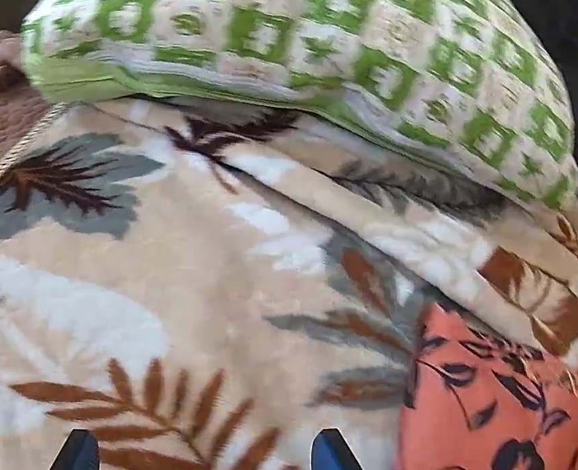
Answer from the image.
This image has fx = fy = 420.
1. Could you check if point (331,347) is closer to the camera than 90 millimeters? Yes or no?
No
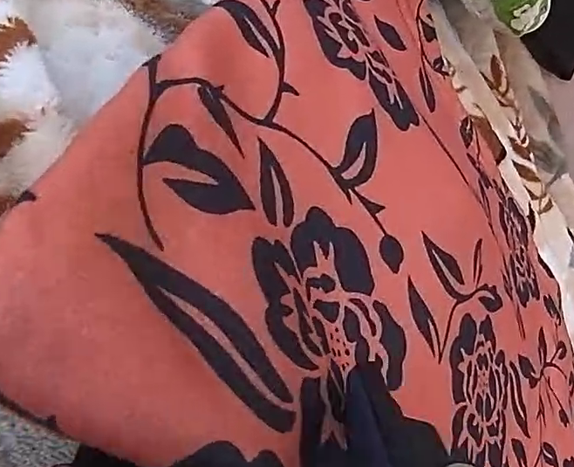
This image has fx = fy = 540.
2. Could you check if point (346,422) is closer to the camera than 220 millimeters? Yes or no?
Yes
